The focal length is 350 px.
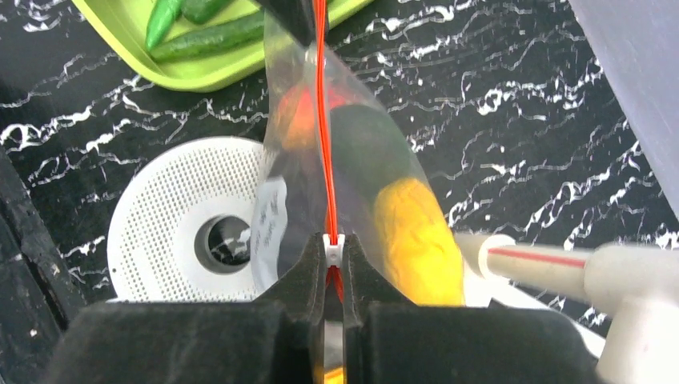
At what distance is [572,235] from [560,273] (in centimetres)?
34.3

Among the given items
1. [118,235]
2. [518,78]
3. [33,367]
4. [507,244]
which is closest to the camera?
[507,244]

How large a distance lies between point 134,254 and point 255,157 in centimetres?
13.6

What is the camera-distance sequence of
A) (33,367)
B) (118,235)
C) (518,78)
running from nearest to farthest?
(118,235) < (33,367) < (518,78)

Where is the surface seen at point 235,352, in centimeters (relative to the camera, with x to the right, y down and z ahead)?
(-0.9, 1.4, 3.1)

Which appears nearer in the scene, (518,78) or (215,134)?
(215,134)

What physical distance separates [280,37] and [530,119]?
0.379 m

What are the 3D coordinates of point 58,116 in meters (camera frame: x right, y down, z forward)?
(-0.298, -0.084, 0.362)

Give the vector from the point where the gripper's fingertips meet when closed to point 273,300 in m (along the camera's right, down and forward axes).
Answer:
(-0.007, 0.006, -0.070)

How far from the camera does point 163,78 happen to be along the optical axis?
1.001 feet

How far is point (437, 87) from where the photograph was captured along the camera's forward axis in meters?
0.435

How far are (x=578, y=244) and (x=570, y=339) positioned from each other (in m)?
0.516

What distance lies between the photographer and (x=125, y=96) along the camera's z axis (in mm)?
374

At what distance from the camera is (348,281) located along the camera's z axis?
9.3 centimetres

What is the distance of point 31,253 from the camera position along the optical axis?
0.350 metres

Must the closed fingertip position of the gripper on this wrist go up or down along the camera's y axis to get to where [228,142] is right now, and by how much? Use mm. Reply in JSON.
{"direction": "up", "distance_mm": 67}

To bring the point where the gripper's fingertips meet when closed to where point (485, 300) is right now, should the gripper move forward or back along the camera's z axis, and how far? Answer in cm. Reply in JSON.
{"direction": "forward", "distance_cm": 10.5}

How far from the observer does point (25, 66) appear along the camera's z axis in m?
0.360

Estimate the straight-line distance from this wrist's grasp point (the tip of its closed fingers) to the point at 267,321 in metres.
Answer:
0.114

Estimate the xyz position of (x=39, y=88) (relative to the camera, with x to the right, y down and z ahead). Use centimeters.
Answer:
(-31.6, -11.3, 36.1)

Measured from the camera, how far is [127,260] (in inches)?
11.94

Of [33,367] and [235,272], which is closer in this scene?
[235,272]

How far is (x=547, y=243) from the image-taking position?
446 millimetres

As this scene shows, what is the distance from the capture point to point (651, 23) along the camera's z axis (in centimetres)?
41.2

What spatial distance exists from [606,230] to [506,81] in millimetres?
242

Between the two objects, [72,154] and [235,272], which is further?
[72,154]

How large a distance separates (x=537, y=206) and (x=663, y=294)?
14.05 inches
